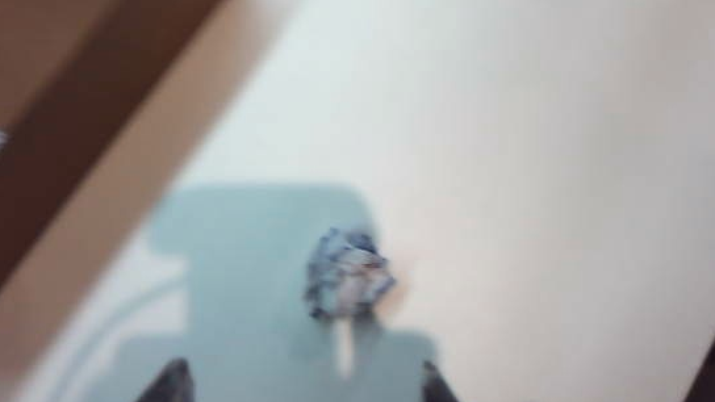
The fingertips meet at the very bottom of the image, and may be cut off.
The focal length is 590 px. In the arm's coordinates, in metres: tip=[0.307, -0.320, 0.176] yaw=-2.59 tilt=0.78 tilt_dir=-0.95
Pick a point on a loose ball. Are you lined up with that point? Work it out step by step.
Loose ball: at (348, 275)
Going straight down, the gripper lands at: (360, 341)
Gap right in the image ≈ -0.003 m
Gap up in the image ≈ 0.024 m
Image right, in the arm's axes = (cos(yaw), sin(yaw)) = (cos(-2.59), sin(-2.59)) = (-0.852, -0.524)
Image up, in the arm's axes = (-sin(yaw), cos(yaw)) = (0.524, -0.852)
Move = gap right × image right + gap up × image up = -0.003 × (-0.852, -0.524) + 0.024 × (0.524, -0.852) = (0.015, -0.019) m
Goal = tip + move = (0.307, -0.320) + (0.015, -0.019) = (0.322, -0.339) m
Distance to move = √(0.015² + (-0.019)²) = 0.024 m
Lined up (within 0.02 m)? 0.024 ≥ 0.02, so no
